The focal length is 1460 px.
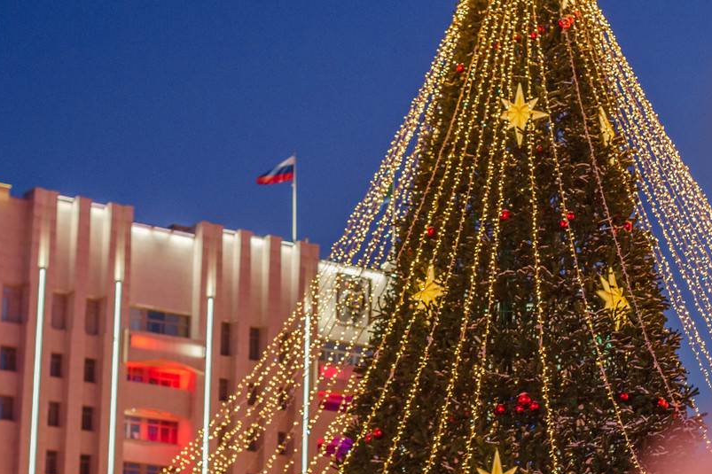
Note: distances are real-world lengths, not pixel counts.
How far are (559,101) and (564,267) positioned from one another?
2088 millimetres

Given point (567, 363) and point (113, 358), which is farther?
point (113, 358)

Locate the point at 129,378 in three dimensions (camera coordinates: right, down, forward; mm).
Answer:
(-9507, 5984, 62117)

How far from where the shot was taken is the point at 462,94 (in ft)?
60.4

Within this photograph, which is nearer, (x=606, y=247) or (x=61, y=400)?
(x=606, y=247)

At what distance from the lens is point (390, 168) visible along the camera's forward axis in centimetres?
1922

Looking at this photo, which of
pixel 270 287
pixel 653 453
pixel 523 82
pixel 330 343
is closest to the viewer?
pixel 653 453

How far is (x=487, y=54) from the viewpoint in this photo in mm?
18428

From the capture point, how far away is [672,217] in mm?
17440

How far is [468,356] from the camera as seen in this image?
1748cm

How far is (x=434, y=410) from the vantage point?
1750 cm

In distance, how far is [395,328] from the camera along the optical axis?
59.4 feet

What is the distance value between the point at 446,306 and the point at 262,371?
151ft

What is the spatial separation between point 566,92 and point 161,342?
150 feet

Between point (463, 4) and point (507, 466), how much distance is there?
596 centimetres

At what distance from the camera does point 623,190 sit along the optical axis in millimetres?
17817

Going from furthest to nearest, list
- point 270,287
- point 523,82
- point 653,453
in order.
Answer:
point 270,287 > point 523,82 > point 653,453

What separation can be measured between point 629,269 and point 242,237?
158 feet

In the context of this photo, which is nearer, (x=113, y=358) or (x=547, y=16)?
(x=547, y=16)

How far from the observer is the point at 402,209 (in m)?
19.0

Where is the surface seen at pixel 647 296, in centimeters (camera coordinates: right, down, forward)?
(349, 71, 1736)

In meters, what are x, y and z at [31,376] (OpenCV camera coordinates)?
(-12.80, 5.55, 58.51)

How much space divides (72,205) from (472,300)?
46187 millimetres
